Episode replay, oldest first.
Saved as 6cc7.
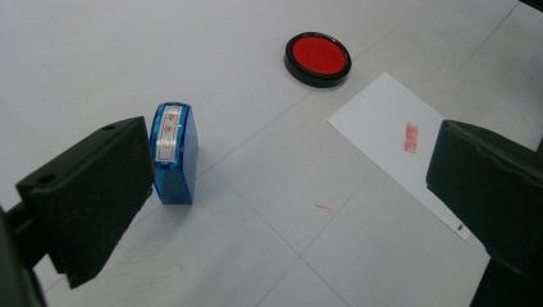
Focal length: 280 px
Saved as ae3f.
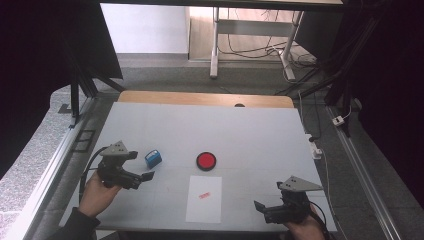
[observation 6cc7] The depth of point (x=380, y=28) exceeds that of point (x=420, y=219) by 12.5 cm.
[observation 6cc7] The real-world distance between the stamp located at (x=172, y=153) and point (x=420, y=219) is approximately 19.4 cm.
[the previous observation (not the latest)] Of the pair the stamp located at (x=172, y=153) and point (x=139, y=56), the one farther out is point (x=139, y=56).
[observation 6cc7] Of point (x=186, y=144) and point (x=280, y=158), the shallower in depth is point (x=186, y=144).
